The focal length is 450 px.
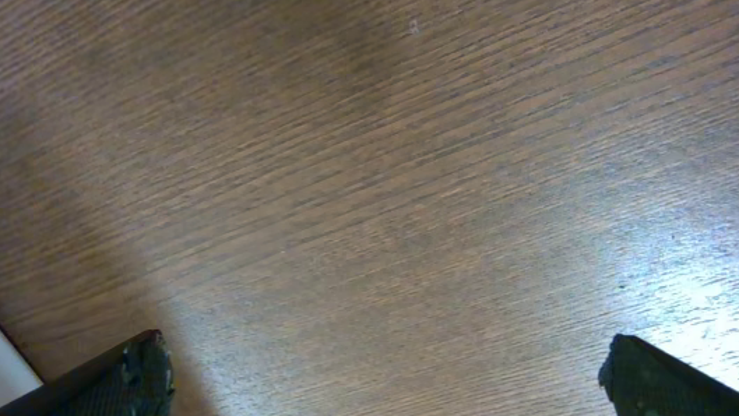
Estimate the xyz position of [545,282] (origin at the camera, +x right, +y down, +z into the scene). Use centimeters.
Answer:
(7.0, 3.0, 17.9)

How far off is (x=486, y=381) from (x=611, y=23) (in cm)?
15.1

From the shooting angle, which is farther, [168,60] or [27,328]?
[27,328]

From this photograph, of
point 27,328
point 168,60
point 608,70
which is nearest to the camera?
point 608,70

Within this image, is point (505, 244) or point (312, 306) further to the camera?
point (312, 306)

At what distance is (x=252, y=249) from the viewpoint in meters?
0.192

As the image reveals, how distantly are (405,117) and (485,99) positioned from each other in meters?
0.029

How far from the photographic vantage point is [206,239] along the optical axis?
19.4cm

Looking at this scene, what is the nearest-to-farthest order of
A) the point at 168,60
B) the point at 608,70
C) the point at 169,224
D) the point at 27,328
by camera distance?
1. the point at 608,70
2. the point at 168,60
3. the point at 169,224
4. the point at 27,328

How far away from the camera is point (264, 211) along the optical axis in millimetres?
185

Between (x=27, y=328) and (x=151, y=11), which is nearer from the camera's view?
(x=151, y=11)

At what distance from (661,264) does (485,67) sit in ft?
0.335

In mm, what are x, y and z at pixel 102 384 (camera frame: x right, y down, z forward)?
(-43, 28, 75)

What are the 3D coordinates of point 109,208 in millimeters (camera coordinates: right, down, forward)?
(-110, 0, 195)

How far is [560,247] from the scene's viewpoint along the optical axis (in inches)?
6.83

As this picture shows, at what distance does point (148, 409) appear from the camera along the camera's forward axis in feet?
0.294

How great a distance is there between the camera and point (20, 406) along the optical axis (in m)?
0.066

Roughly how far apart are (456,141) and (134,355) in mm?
121

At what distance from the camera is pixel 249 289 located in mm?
200

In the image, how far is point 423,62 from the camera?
0.157m

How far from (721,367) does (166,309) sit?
0.239 meters

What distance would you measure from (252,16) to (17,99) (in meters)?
0.105

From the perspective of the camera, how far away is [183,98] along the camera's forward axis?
173mm
